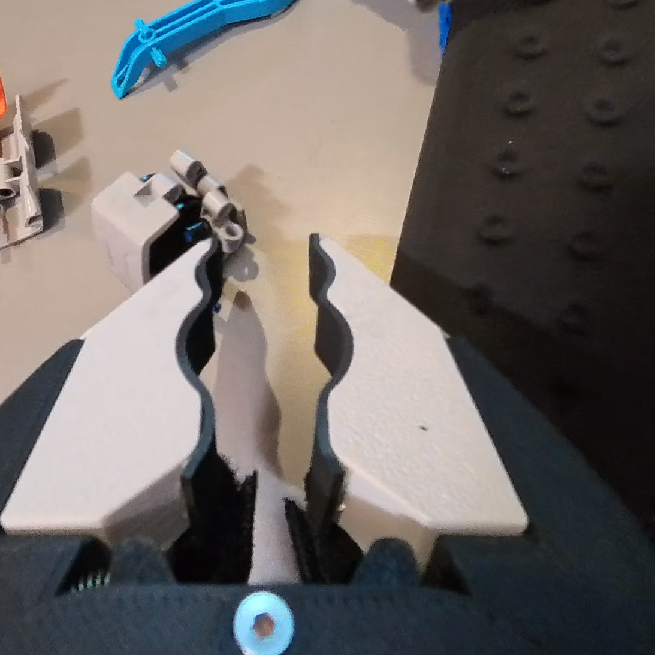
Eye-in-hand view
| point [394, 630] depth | 5.2 cm |
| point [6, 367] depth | 17.6 cm |
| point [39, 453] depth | 6.8 cm |
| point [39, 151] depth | 19.6 cm |
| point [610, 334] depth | 13.8 cm |
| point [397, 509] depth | 6.8 cm |
